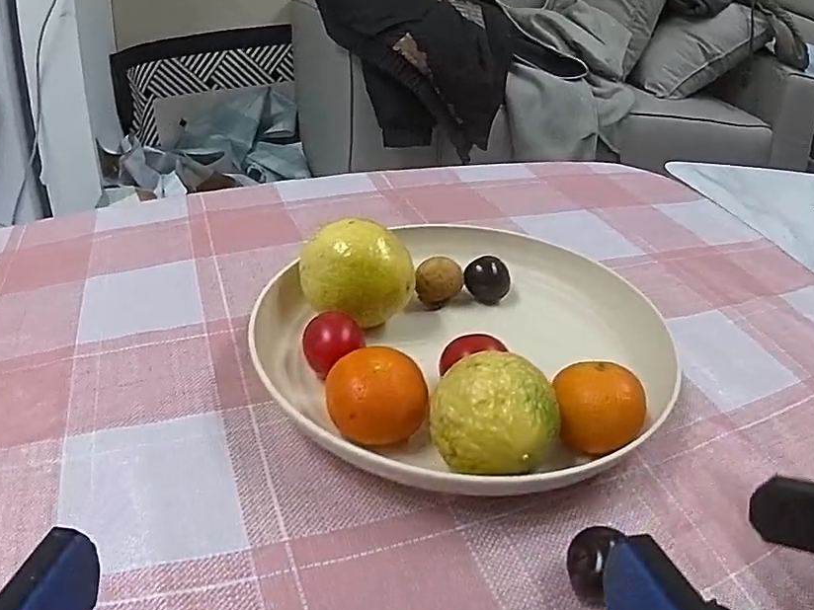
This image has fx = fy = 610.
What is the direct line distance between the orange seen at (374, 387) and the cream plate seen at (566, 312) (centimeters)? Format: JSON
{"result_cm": 15}
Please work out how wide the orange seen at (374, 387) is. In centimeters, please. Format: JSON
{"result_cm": 4}
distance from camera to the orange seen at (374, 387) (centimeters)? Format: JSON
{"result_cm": 22}
